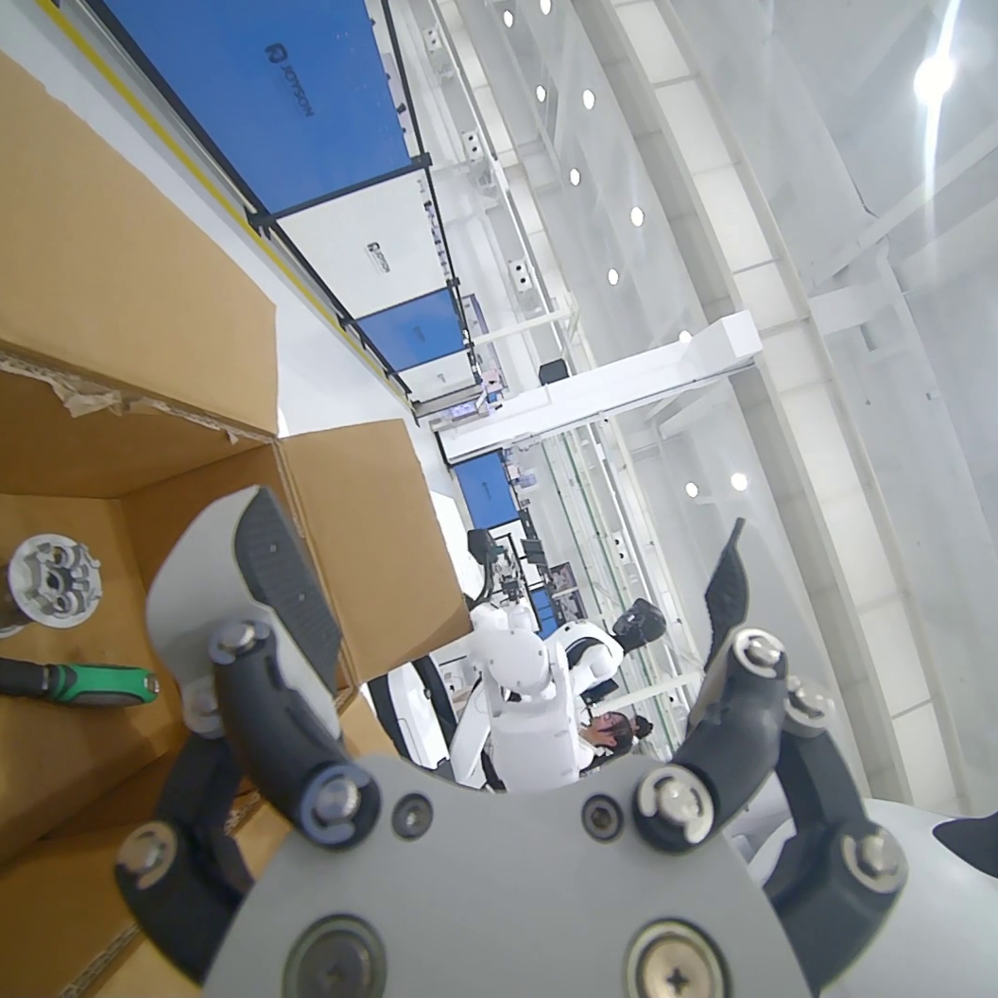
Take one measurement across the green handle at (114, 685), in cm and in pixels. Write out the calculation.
Real size ≈ 7.6 cm
Edge pixels: (48, 685), (159, 685)
Size in the image = 159 - 48 = 111 px
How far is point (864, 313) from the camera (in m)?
4.294
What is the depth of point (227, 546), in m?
0.082
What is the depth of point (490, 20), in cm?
641.6
